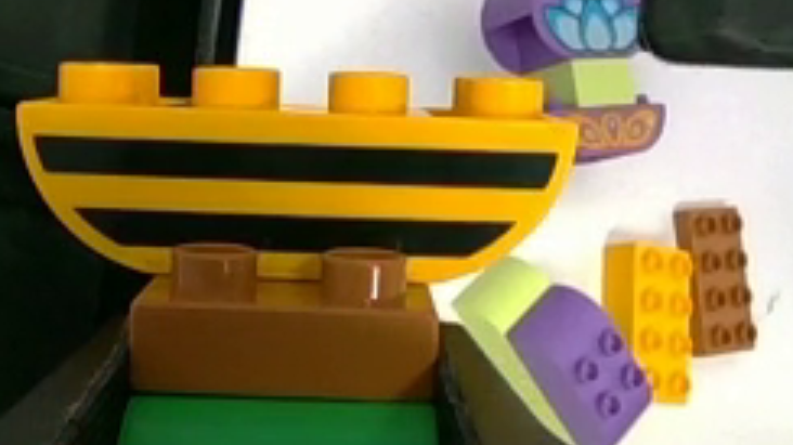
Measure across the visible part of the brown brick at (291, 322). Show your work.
True size: about 3.1 cm
Endpoints: (131, 318), (436, 326)
Size in pixels = sqrt((436 - 131)^2 + (326 - 318)^2) = 305 px
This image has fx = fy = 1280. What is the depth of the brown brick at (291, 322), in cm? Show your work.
Depth = focal length * true size / size in pixels = 1280 * 3.1 / 305 = 13.0 cm
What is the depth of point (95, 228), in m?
0.14
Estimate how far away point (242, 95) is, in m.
0.14
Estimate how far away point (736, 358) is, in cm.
56.4
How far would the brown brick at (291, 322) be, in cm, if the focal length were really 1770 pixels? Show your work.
Depth = focal length * true size / size in pixels = 1770 * 3.1 / 305 = 18.0 cm
